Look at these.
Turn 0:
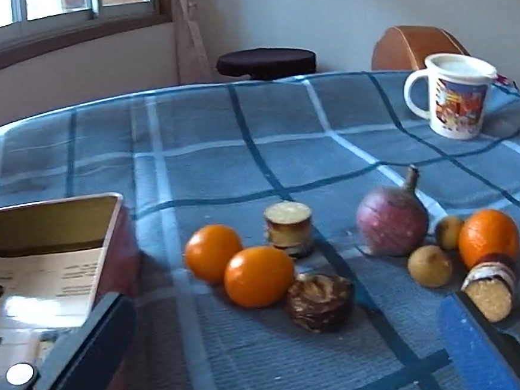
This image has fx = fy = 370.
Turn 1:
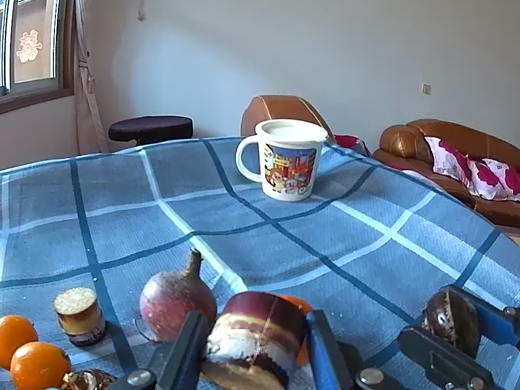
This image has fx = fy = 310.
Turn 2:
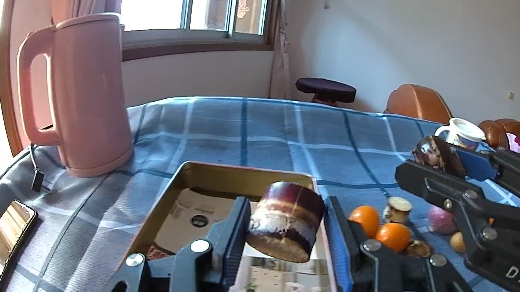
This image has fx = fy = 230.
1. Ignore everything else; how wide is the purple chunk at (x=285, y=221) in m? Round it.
0.03 metres
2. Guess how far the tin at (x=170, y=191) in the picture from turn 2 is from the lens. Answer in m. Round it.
0.20 metres
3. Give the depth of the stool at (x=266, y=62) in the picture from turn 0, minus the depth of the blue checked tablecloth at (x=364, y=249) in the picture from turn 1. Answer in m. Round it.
1.66 metres
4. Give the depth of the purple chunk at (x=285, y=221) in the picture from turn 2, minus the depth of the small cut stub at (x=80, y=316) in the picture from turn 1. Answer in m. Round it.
-0.08 metres
